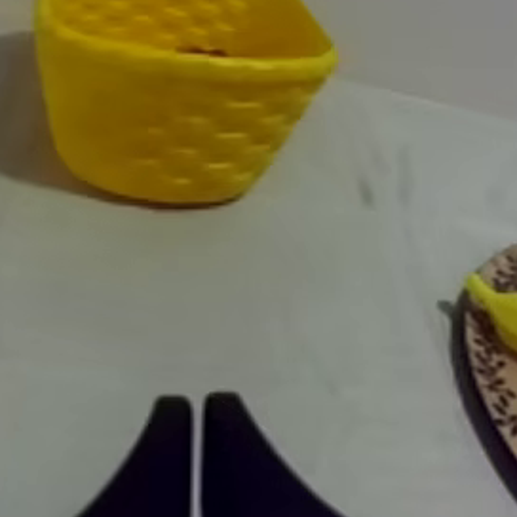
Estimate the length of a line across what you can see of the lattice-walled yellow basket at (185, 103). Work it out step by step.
Physical size ~ 16.6 cm
Opposite edges: (38, 49), (310, 95)
Size in pixels = sqrt((310 - 38)**2 + (95 - 49)**2) = 276 px
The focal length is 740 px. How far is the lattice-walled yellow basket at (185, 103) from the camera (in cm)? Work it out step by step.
Distance = focal length * physical size / size in pixels = 740 * 16.6 / 276 = 44.5 cm
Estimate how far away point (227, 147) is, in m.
0.45
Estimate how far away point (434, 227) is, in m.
0.53
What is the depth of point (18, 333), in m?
0.37
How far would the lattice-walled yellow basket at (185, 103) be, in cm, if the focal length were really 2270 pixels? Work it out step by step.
Distance = focal length * physical size / size in pixels = 2270 * 16.6 / 276 = 136.5 cm
